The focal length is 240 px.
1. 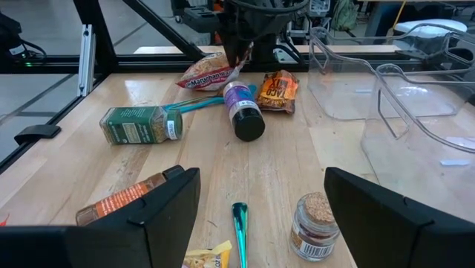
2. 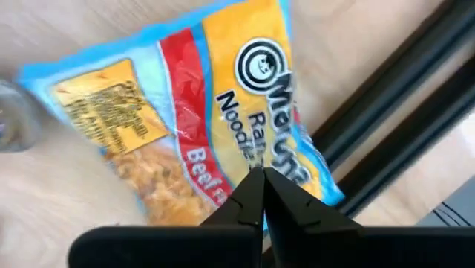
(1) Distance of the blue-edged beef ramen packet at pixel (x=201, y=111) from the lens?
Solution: 11.4 cm
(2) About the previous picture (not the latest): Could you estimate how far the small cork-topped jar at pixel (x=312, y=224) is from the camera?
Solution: 19.1 cm
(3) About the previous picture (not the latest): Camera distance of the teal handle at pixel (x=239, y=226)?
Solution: 23.8 cm
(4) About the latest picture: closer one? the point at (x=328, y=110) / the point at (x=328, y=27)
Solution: The point at (x=328, y=27)
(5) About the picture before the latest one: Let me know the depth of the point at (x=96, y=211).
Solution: 21.4 cm
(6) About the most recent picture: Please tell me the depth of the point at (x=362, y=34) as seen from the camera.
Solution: 14.9 cm
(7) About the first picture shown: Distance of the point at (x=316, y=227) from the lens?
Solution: 18.9 cm
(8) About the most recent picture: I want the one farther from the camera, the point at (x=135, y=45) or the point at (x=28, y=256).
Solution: The point at (x=28, y=256)
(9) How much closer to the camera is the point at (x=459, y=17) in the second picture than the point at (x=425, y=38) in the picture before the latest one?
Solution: 38.0 cm
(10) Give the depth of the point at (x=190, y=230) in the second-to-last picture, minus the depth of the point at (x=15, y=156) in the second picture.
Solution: -3.9 cm
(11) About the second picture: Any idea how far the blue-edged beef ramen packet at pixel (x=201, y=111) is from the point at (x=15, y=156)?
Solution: 10.9 cm
